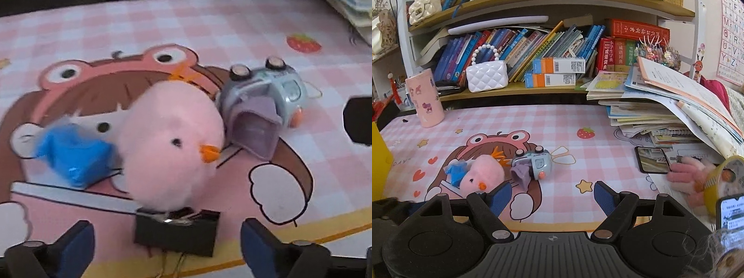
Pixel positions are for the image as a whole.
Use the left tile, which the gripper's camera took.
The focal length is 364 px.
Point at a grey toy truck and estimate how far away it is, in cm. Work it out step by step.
Location: (265, 106)
Edge pixels: (227, 80), (290, 126)
Size in the image = sqrt((290 - 227)**2 + (126 - 80)**2) = 78 px
Physical size ~ 5.0 cm
Distance = focal length * physical size / size in the image = 364 * 5.0 / 78 = 23.3 cm
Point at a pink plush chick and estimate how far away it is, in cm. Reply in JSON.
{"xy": [172, 144], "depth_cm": 17.1}
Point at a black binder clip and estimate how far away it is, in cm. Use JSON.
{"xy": [177, 233], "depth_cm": 17.1}
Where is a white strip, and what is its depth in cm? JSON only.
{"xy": [70, 195], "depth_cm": 20.7}
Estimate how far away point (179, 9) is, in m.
0.407
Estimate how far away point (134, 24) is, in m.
0.378
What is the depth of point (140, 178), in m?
0.173
